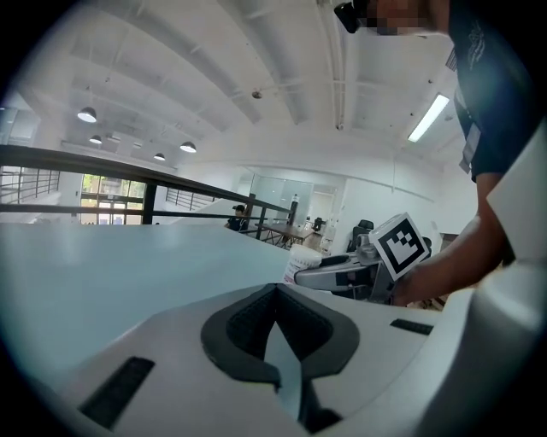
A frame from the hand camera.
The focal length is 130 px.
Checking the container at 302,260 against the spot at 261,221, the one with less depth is the container at 302,260.
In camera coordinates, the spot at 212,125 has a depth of 11.9 ft.
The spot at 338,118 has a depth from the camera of 7.5 ft.
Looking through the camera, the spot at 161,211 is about 2.1 ft away.
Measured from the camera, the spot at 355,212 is 8.9 ft away.
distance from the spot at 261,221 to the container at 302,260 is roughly 5.3 ft
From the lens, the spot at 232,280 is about 1.1 ft away.
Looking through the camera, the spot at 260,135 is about 11.8 ft away.
